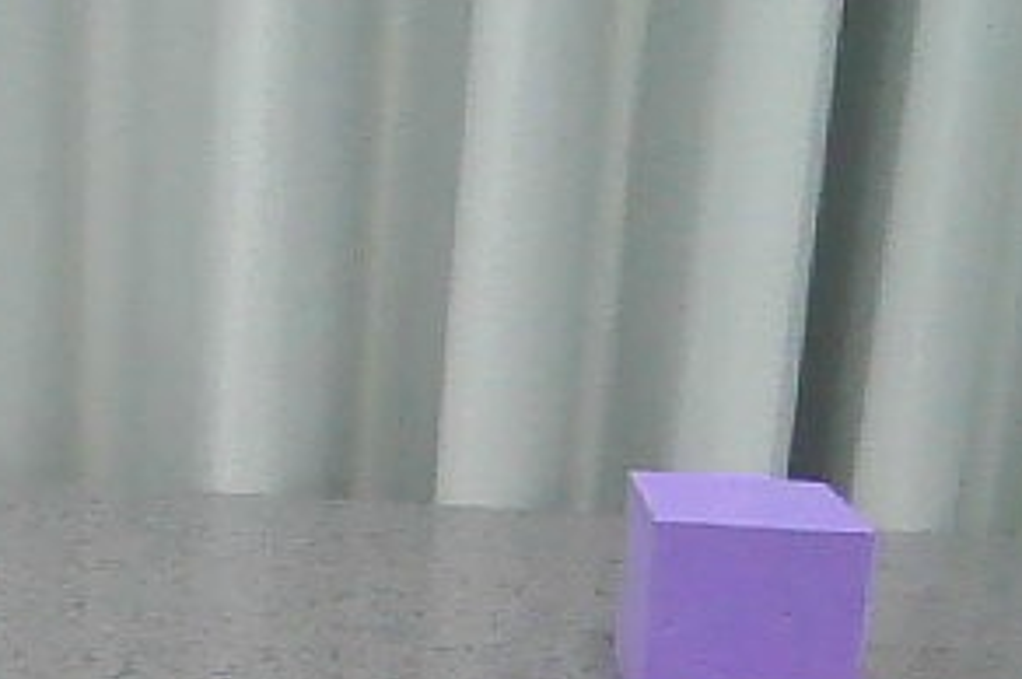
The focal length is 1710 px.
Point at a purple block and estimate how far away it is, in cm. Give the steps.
Location: (743, 565)
Edges: (623, 593), (867, 611)
Apparent size = sqrt((867 - 623)^2 + (611 - 593)^2) = 245 px
Real size ≈ 6.8 cm
Distance = focal length * real size / apparent size = 1710 * 6.8 / 245 = 47.5 cm
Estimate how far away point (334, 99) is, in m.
0.70
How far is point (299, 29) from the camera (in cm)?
68.6
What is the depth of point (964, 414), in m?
0.72
